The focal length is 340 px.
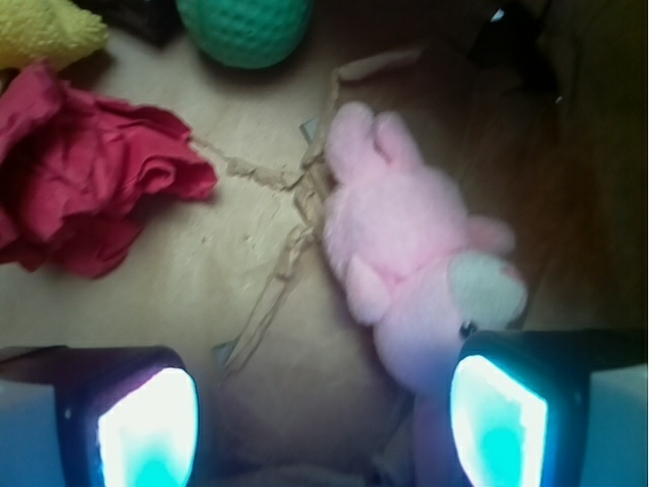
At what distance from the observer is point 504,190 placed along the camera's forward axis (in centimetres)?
11.5

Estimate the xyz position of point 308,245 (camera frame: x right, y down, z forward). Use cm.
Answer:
(0.0, -0.1, 11.4)

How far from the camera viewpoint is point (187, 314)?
0.11m

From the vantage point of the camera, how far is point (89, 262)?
0.10 m

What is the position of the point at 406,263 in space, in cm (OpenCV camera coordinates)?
(2.7, 0.4, 9.3)

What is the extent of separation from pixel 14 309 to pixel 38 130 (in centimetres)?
6.5

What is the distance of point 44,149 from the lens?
0.07 m

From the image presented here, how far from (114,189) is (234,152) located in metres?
0.05

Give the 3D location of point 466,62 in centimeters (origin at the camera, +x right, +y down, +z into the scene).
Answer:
(6.0, -7.0, 12.1)

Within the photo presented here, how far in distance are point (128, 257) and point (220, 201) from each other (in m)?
0.04

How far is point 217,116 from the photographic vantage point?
119 millimetres

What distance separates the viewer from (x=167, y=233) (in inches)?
4.45

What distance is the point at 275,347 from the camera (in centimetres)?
10.9

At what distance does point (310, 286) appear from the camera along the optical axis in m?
0.11

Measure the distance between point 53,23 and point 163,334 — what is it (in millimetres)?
102

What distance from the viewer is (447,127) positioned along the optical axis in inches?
4.70

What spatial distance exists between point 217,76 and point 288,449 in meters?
0.13

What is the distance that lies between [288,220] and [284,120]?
0.123 feet
